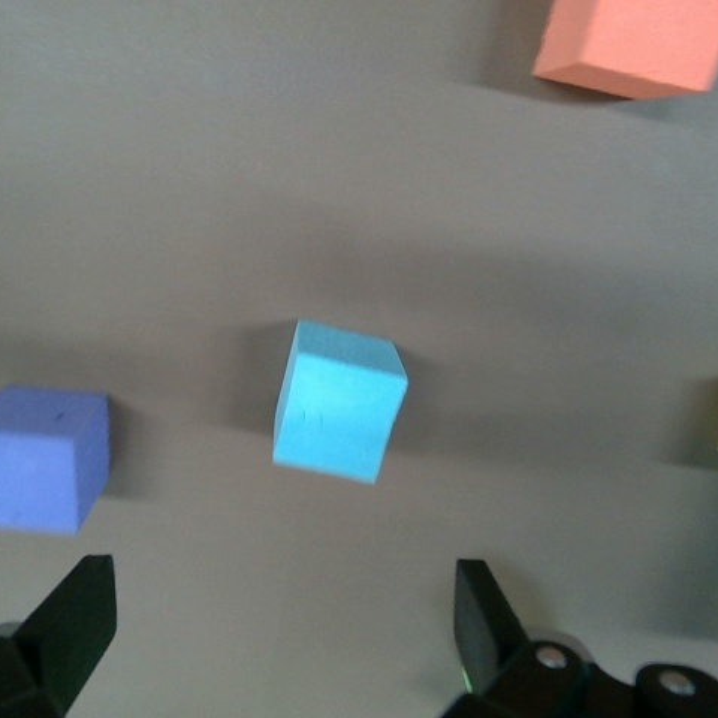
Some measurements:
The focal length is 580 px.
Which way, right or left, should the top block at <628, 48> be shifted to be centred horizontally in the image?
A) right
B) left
B) left
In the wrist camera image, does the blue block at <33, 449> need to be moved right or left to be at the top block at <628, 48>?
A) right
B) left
A) right
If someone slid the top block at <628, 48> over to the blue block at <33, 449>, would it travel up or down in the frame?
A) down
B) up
A) down
